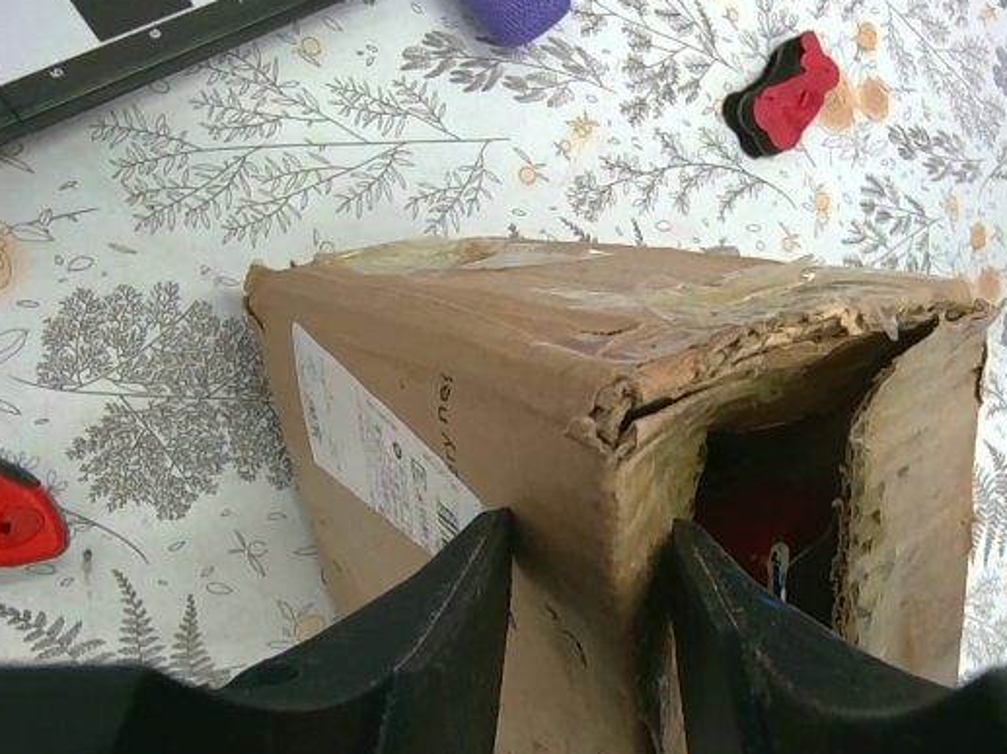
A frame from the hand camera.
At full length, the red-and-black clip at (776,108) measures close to 7.4 cm.
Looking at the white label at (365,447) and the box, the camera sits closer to the box.
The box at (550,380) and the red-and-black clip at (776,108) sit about 37.3 cm from each other.
